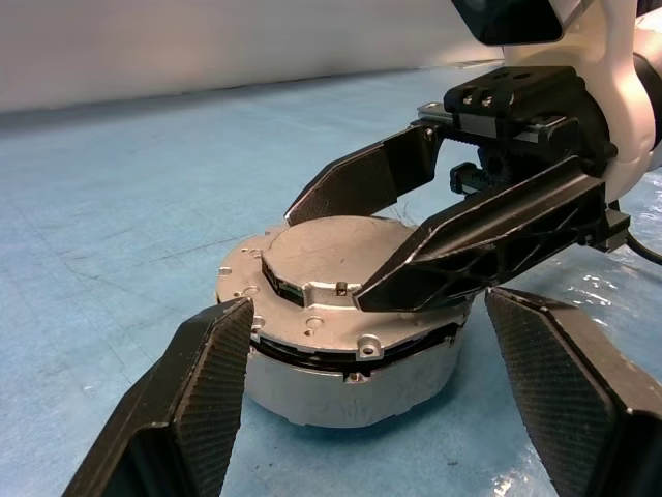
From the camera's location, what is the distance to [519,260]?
0.360 feet

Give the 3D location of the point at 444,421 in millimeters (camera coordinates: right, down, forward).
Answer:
(42, 63, 151)

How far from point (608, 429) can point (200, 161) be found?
0.380m

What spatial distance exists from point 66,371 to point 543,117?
0.683 ft

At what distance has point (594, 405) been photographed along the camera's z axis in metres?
0.064

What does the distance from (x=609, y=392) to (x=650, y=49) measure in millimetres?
141

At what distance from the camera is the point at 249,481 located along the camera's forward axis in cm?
12.9

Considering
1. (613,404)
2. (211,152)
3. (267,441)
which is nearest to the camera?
(613,404)

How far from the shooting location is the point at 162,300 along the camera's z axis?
21.5cm

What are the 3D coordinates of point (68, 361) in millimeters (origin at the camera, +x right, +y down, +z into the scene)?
(-114, 48, 175)

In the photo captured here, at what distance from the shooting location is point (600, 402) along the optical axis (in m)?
0.062

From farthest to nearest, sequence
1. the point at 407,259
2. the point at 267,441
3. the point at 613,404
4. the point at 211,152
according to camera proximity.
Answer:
the point at 211,152 > the point at 267,441 > the point at 407,259 > the point at 613,404

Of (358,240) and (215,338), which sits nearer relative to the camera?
(215,338)

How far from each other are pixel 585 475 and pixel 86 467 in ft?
0.252

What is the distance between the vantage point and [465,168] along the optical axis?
0.597 ft

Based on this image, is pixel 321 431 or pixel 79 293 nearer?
pixel 321 431

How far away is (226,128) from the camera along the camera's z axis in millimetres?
467

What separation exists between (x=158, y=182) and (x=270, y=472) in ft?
0.896

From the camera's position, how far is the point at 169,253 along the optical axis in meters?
0.252

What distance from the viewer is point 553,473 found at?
75 mm

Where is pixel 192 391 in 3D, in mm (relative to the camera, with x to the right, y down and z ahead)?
(-23, 23, 67)

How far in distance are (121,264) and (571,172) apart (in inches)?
8.99
